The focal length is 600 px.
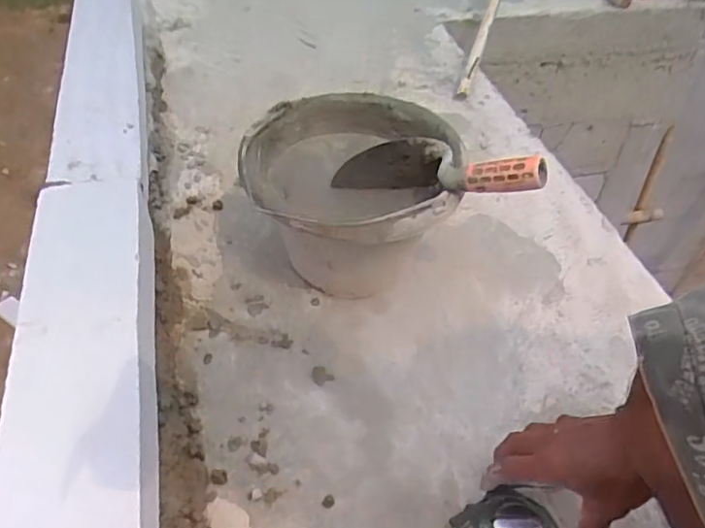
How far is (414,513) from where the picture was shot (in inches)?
21.87

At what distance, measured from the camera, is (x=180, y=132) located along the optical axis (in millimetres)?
931

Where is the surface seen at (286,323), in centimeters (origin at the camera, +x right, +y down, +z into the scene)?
(-7.5, 6.9, 69.3)

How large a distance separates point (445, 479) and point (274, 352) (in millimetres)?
224

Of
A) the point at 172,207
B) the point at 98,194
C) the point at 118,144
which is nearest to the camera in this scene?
the point at 98,194

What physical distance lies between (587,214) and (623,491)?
1.607ft

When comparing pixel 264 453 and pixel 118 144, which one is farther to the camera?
pixel 118 144

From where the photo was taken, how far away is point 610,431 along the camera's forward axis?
0.472 meters

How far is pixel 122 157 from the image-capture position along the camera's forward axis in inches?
27.08

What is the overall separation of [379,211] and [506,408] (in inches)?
10.52

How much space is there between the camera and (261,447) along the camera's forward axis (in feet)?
1.934

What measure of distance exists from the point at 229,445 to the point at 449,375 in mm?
244

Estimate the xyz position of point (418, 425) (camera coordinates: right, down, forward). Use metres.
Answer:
(0.067, 0.166, 0.617)

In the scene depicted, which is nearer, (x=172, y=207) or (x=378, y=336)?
(x=378, y=336)

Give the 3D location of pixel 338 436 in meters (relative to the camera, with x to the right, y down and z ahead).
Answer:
(-0.014, 0.173, 0.605)

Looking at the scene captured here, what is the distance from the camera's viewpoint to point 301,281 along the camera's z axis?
73.3 cm

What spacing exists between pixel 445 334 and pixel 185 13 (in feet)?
3.029

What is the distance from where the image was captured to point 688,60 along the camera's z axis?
150.8 cm

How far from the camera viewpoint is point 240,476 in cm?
56.6

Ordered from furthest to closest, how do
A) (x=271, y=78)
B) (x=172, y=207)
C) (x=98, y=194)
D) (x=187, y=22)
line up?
1. (x=187, y=22)
2. (x=271, y=78)
3. (x=172, y=207)
4. (x=98, y=194)

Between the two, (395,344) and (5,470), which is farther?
(395,344)

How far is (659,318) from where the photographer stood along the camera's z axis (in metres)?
0.232

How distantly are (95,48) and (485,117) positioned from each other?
61.1 centimetres
